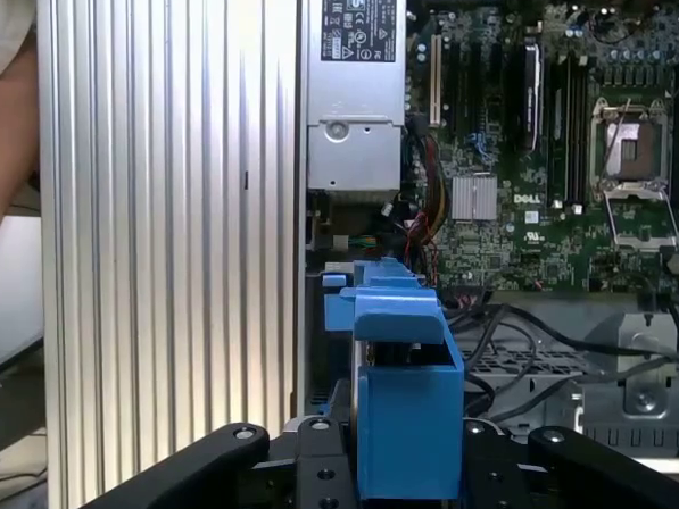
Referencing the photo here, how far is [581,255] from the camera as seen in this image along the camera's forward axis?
17.60 inches

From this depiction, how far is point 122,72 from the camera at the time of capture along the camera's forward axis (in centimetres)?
46.3

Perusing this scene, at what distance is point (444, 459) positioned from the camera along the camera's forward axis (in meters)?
0.11

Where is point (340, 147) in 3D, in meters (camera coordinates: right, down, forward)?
(0.001, -0.072, 0.302)

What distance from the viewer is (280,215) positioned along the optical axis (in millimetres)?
466

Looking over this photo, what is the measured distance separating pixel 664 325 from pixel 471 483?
1.174ft

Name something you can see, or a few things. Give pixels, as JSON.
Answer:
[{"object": "motherboard", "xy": [531, 151]}]

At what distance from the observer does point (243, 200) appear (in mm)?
466

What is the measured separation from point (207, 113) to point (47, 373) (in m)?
0.32

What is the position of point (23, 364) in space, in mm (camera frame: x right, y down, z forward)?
(-380, 132, 541)

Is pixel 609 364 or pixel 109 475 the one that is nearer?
pixel 609 364

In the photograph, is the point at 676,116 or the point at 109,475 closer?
the point at 676,116

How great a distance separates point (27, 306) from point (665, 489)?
0.62 m

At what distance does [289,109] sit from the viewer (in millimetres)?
463

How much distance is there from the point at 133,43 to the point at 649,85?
0.52 meters

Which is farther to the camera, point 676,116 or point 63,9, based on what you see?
point 63,9

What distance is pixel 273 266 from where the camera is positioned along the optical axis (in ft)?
1.52

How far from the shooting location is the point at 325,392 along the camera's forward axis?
0.39 metres
